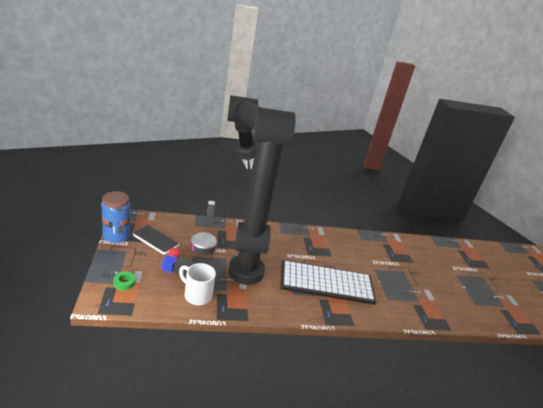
Please report the distance between the lens and the cube at (168, 263).
The camera is 4.2 feet from the cube at (168, 263).
I need to know which is nearer the camera, the spot at (210, 203) or the can at (203, 243).
The can at (203, 243) is nearer.
Could you check which is nearer to the camera, the spot at (210, 267) or the spot at (484, 396)?
Looks like the spot at (210, 267).
How far are the jar at (116, 217) and the can at (203, 243) from each other?
They're about 0.9 feet apart.
Farther one, the spot at (136, 215) or the jar at (116, 217)?
Looks like the spot at (136, 215).
How far into the scene is the spot at (132, 406), counting from the camera?
The spot at (132, 406) sits about 5.9 feet away.
Verify: the spot at (305, 230) has smaller depth from the camera than the spot at (249, 278).
No
